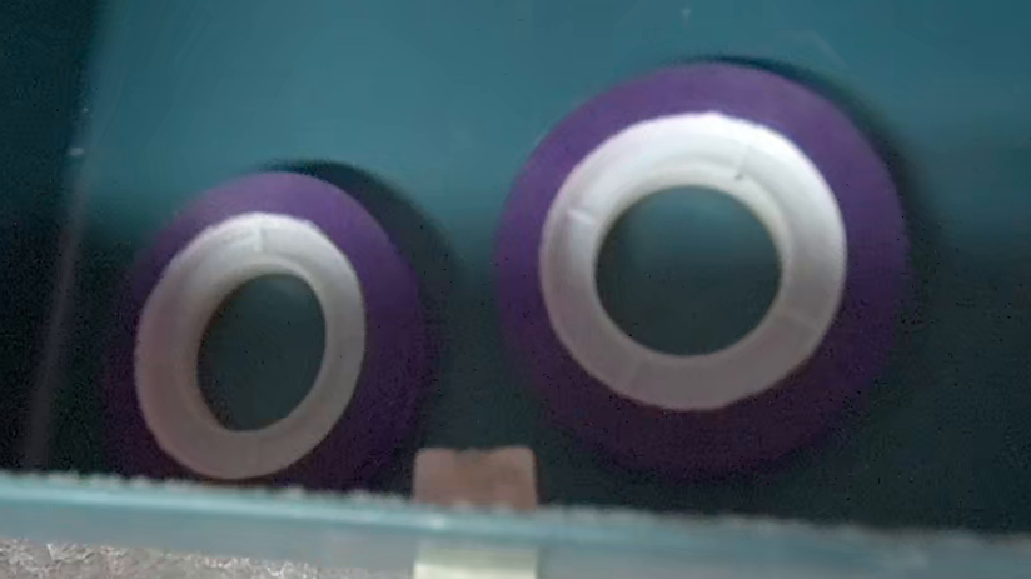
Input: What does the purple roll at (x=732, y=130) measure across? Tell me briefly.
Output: I'd say 54 mm.
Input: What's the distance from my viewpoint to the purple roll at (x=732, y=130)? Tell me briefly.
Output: About 117 mm.
